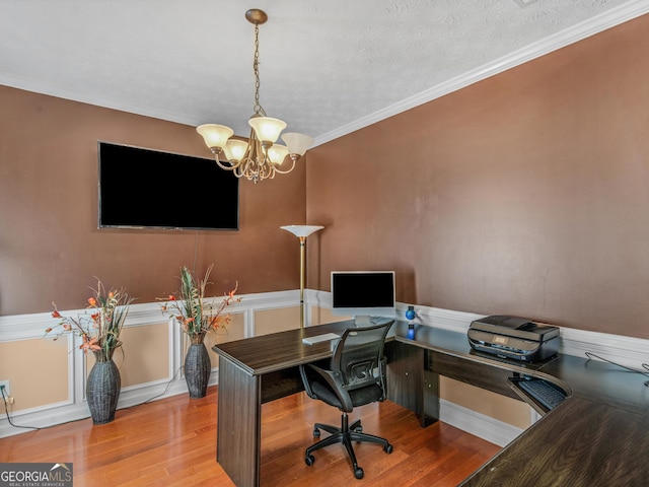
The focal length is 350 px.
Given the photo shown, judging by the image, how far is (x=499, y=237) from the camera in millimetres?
2451

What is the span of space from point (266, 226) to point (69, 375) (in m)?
2.20

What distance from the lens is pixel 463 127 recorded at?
2668mm

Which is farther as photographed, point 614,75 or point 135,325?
point 135,325

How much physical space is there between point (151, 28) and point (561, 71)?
250 centimetres

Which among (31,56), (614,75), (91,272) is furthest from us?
(91,272)

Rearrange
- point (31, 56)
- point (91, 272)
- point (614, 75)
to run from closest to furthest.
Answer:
point (614, 75) → point (31, 56) → point (91, 272)

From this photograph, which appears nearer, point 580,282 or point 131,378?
point 580,282

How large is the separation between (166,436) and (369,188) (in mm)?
2689

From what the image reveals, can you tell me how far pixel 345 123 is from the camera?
11.7 feet

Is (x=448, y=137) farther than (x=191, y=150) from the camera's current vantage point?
No

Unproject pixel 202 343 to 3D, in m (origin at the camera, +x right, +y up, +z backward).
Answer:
(-1.14, -0.93, -3.24)

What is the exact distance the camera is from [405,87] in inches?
111

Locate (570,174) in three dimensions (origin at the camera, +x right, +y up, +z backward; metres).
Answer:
(1.50, 0.42, -2.12)

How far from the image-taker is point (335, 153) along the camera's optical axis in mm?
3830

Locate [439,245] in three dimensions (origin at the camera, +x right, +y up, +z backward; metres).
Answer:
(0.93, -0.01, -2.81)

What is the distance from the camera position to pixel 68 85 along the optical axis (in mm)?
2729

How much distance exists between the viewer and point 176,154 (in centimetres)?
336

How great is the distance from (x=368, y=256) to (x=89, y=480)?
8.64 ft

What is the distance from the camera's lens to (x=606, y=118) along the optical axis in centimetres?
198

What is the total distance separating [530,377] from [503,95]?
6.11ft

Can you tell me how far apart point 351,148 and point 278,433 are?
270 centimetres

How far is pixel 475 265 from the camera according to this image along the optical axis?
8.48 feet
